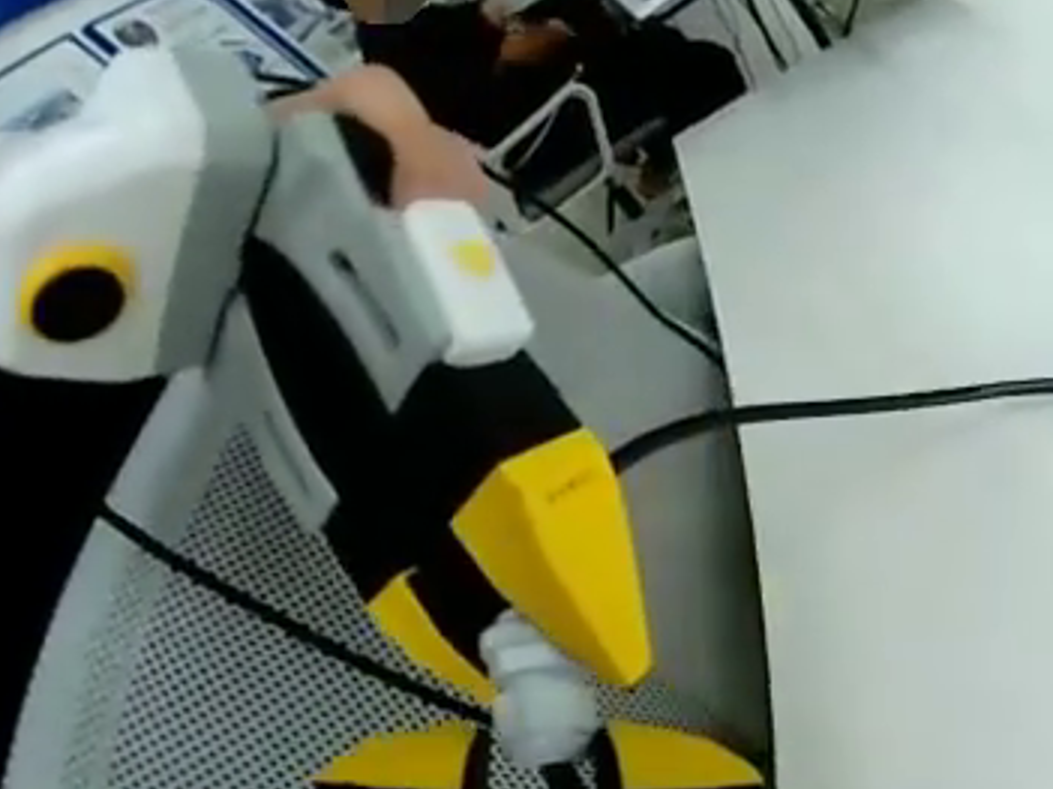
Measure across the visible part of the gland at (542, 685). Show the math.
Physical span ~ 1.7 cm
Edges: (496, 694), (588, 678)
Apparent span = sqrt((588 - 496)**2 + (694 - 678)**2) = 93 px
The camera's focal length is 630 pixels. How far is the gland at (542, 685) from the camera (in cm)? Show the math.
Depth = focal length * physical span / apparent span = 630 * 1.7 / 93 = 11.5 cm
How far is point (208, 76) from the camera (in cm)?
10.0
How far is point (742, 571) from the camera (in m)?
0.277
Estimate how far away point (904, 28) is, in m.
0.381
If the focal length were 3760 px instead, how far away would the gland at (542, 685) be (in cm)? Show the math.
Depth = focal length * physical span / apparent span = 3760 * 1.7 / 93 = 68.7 cm
